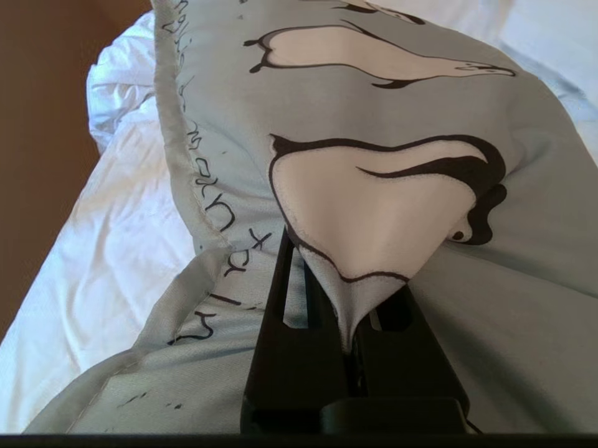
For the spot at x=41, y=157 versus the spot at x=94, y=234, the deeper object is the spot at x=41, y=157.
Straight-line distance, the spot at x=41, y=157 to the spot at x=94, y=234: 120 cm.
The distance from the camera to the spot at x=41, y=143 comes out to 172 cm.
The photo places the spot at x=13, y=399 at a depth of 60 cm.
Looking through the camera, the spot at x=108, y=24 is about 222 cm away.
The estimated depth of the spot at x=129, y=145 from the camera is 97 cm.
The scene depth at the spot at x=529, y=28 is 59 cm.
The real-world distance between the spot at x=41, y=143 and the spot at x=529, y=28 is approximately 184 cm.
